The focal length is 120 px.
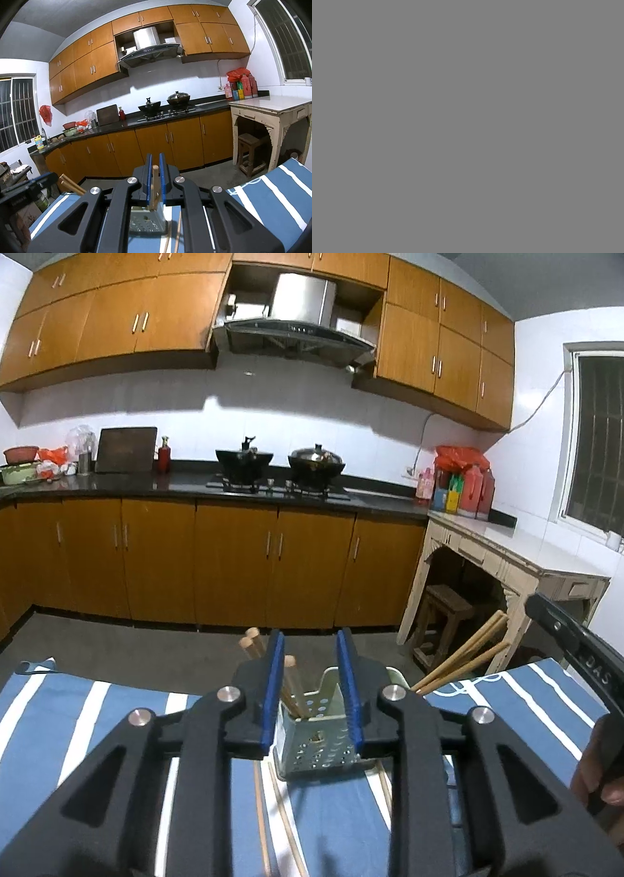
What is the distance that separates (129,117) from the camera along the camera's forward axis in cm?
195.3

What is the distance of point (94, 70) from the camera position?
1492 mm

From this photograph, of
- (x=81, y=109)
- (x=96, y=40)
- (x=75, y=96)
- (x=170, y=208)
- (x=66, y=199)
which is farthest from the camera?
(x=81, y=109)

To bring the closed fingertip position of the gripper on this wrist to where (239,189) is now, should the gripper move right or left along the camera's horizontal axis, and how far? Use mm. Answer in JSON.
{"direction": "right", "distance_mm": 301}

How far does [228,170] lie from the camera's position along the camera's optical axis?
4.014 ft

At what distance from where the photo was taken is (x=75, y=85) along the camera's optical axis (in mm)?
1580

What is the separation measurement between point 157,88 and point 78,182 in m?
2.02

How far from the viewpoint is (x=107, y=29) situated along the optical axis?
4.316ft

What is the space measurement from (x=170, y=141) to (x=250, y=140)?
89.5cm

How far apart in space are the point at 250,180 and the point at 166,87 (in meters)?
1.71

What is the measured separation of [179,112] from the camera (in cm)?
142.0

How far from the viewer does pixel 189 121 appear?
131.9cm

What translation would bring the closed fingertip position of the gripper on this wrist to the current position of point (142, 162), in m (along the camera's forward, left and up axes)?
(1.376, 0.180, -0.433)

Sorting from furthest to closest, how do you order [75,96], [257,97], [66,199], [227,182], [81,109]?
[81,109] → [75,96] → [257,97] → [227,182] → [66,199]

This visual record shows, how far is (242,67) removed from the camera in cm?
145.3

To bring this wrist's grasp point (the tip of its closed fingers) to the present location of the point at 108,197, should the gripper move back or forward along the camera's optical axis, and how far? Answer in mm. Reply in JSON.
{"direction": "back", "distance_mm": 66}

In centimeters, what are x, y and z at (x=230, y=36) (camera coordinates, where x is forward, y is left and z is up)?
(115.7, -112.9, 135.4)

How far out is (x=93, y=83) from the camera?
5.321 ft

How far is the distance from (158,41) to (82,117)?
194.4cm

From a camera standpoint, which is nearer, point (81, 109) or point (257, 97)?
point (257, 97)

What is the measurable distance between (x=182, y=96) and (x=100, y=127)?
134.0 cm

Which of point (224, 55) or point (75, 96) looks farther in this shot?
point (75, 96)

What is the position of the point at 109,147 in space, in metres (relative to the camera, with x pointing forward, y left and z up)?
(1.500, 0.618, -0.282)

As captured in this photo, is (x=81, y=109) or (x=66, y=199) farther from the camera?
(x=81, y=109)

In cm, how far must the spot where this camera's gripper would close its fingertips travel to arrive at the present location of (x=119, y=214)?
8.7

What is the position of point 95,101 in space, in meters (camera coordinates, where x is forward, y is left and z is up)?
(1.989, 1.108, 0.459)

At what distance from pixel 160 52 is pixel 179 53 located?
0.35 metres
